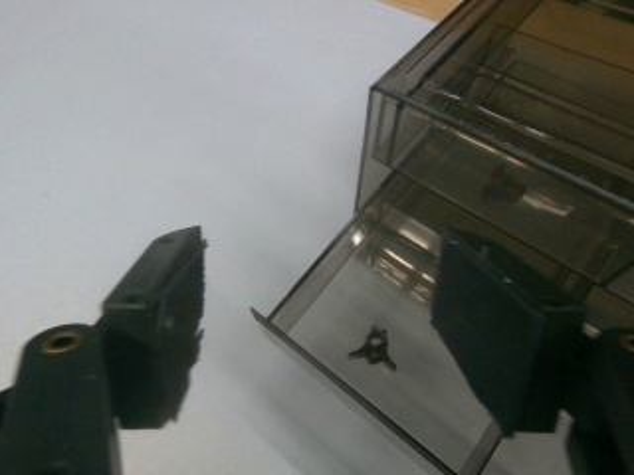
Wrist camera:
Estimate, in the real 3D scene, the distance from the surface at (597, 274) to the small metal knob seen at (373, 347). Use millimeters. 92 mm.
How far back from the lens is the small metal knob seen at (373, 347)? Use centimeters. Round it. 19 cm.
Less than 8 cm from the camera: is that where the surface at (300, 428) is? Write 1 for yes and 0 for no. 0
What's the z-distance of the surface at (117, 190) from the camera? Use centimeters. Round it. 23 cm.
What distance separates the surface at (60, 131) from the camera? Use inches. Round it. 10 in.
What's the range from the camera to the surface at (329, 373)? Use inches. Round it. 5 in.
